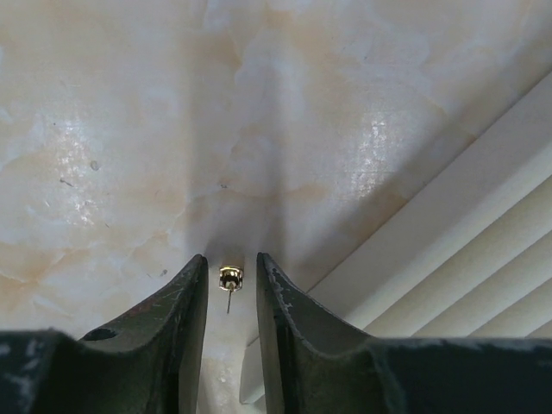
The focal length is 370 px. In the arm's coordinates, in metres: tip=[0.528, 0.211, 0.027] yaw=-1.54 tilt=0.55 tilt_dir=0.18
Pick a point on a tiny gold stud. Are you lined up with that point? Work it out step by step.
Tiny gold stud: at (230, 277)
Spot straight below the gripper: (232, 257)
Error right in the picture ≈ 0.000 m
Error up in the picture ≈ -0.008 m
Picture right, in the arm's axes = (cos(yaw), sin(yaw)) = (cos(-1.54), sin(-1.54)) = (0.031, -1.000)
Picture up, in the arm's axes = (-sin(yaw), cos(yaw)) = (1.000, 0.031)
Move = error right × picture right + error up × picture up = 0.000 × (0.031, -1.000) + (-0.008) × (1.000, 0.031) = (-0.008, 0.000) m
Goal = tip + move = (0.528, 0.211) + (-0.008, 0.000) = (0.520, 0.211) m
Distance to move = √((-0.008)² + 0.000²) = 0.008 m
Lined up (within 0.02 m)? 0.008 < 0.02, so yes
